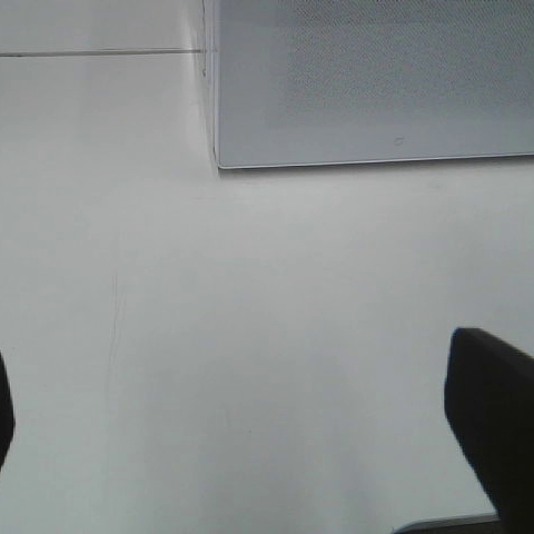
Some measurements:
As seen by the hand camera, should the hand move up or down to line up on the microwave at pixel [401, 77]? Judging by the wrist camera, the tool tip reaches alignment with the microwave at pixel [401, 77] by moving up.
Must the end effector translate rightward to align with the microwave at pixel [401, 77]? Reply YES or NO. YES
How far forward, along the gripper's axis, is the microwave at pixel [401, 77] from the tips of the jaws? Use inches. The microwave at pixel [401, 77] lies ahead of the gripper tips, along the gripper axis, by 16 inches.
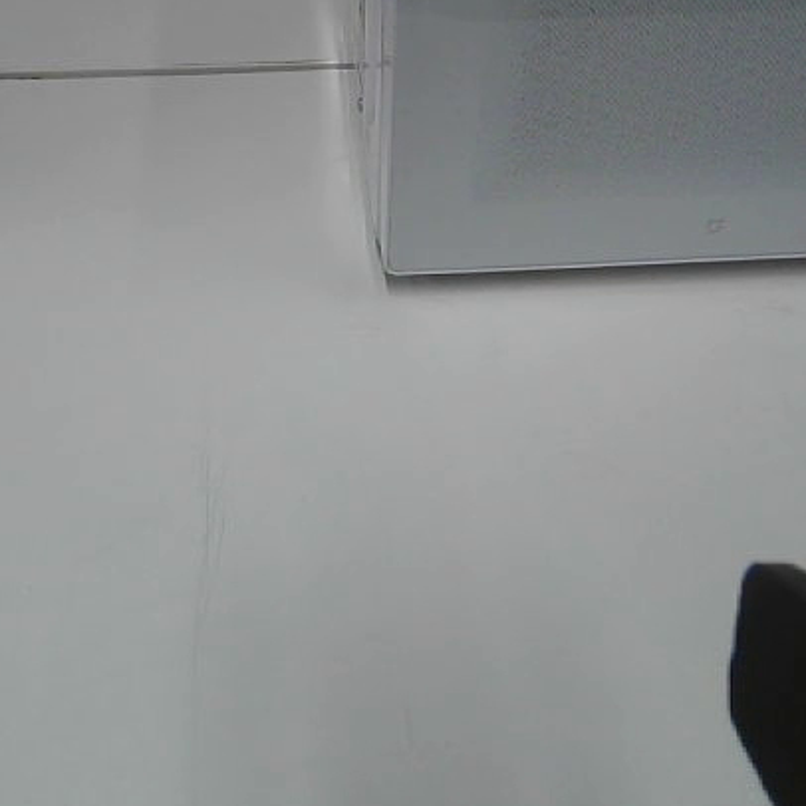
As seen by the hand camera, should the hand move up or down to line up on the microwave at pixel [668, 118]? Judging by the wrist camera, the tool tip reaches alignment with the microwave at pixel [668, 118] by moving up.
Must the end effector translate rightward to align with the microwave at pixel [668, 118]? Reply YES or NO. YES
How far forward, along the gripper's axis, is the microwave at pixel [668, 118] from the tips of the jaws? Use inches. The microwave at pixel [668, 118] lies ahead of the gripper tips, along the gripper axis, by 16 inches.
